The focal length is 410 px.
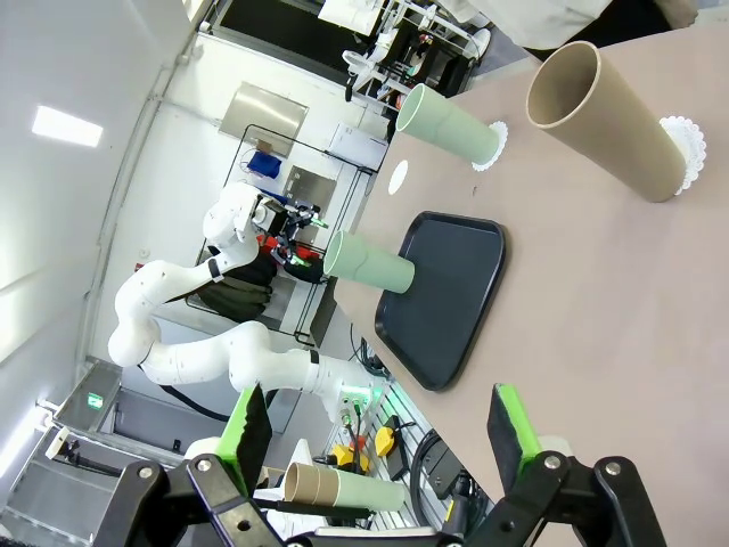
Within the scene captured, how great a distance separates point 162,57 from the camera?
3.35 metres

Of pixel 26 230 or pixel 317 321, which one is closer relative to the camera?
pixel 26 230

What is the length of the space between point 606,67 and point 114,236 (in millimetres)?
4744

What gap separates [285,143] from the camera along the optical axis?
4.15 meters

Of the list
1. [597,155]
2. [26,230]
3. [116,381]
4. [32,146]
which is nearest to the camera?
[597,155]

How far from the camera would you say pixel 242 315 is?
4132mm

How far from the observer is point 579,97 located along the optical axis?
1.024 ft

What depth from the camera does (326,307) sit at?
452.0 centimetres

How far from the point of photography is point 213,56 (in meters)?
3.77

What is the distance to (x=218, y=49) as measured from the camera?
3761 mm

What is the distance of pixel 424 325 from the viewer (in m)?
0.68

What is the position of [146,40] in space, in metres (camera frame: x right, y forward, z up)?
(-1.941, 2.818, 2.179)

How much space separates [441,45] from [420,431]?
288.9 cm

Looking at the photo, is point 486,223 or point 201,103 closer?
point 486,223

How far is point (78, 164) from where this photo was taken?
264.0cm

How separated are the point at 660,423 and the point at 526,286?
0.25 m

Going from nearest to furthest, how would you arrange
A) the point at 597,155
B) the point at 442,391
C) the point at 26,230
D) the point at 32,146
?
the point at 597,155 → the point at 442,391 → the point at 32,146 → the point at 26,230

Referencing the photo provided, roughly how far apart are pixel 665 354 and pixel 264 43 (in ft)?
15.51

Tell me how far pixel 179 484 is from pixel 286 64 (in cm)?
466.9

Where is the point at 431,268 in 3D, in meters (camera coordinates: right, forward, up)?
(0.115, 0.723, 0.033)

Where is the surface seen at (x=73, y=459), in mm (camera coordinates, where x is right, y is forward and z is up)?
(-498, 533, -294)

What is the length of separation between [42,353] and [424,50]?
415.8 centimetres

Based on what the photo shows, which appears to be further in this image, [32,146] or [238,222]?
[32,146]
